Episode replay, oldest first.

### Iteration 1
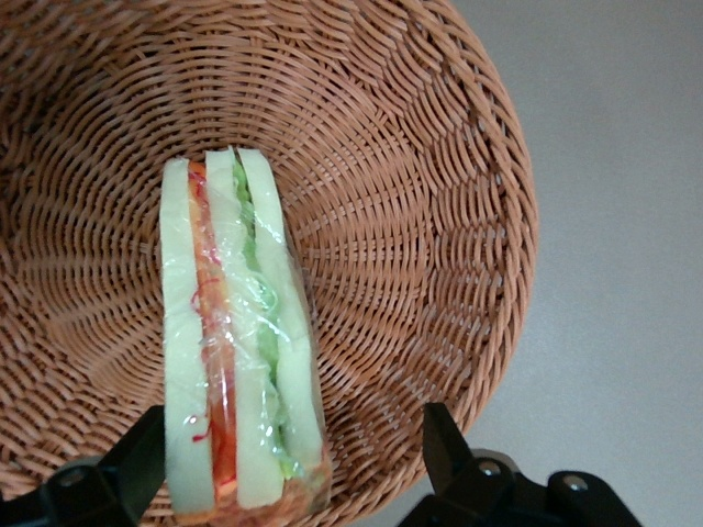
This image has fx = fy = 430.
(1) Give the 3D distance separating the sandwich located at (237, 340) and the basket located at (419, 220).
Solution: Around 12.3 cm
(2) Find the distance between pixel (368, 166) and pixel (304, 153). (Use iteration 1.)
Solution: Around 3.3 cm

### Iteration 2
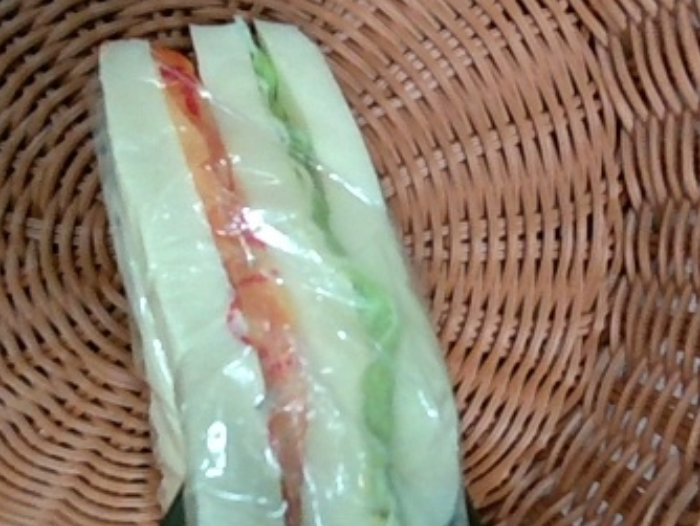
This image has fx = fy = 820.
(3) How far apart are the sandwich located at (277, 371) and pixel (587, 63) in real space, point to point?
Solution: Around 12.1 cm
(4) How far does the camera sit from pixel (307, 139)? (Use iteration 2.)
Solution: Around 14.8 cm

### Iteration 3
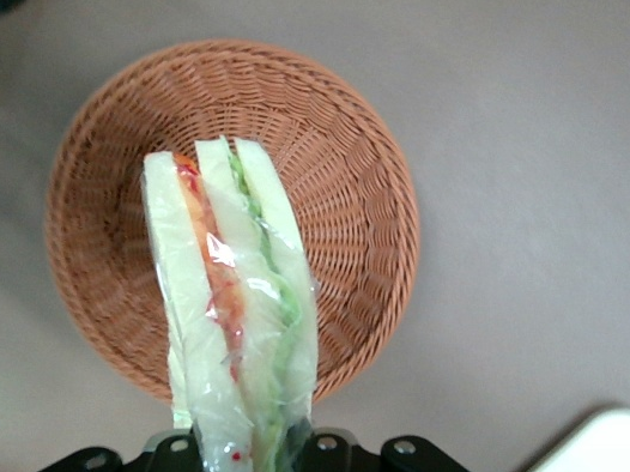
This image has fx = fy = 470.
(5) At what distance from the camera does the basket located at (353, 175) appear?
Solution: Around 38.6 cm

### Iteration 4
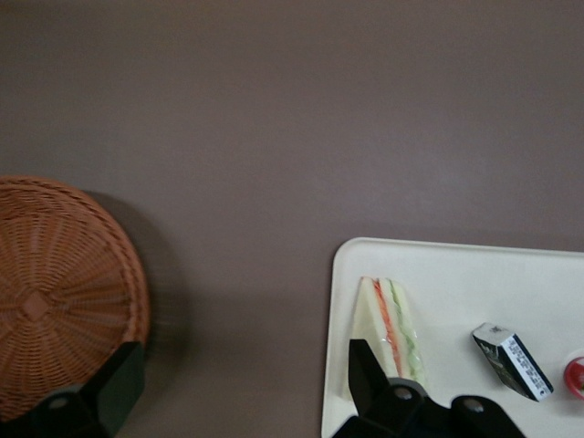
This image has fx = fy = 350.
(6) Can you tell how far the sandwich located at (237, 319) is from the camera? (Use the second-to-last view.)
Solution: Around 13.0 cm
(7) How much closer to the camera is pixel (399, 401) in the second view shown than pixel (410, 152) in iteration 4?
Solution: 29.7 cm
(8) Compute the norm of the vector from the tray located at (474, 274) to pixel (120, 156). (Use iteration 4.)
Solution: Around 45.3 cm
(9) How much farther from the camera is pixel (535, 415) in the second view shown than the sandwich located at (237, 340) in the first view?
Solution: 8.0 cm
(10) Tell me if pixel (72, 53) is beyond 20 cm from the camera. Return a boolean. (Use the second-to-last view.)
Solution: True
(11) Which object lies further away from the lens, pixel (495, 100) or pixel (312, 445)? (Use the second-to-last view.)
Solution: Pixel (495, 100)
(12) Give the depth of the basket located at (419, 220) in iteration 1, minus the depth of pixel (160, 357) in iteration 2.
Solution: 8.8 cm
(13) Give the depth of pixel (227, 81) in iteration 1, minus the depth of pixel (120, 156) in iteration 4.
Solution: -22.3 cm
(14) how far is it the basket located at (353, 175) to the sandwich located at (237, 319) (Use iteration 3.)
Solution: Around 27.2 cm
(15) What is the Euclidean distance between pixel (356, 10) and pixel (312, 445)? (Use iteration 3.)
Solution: Around 34.9 cm
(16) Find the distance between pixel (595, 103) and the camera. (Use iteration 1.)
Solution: Around 23.2 cm
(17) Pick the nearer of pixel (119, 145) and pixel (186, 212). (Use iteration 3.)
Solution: Pixel (186, 212)
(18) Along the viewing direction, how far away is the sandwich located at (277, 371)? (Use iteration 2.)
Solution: Around 13.2 cm
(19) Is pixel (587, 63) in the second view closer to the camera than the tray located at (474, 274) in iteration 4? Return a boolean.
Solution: True
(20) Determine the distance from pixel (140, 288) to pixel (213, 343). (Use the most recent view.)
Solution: Around 11.2 cm
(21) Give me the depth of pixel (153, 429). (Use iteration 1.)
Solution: Around 12.9 cm
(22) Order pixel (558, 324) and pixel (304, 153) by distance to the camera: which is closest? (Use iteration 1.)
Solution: Pixel (304, 153)
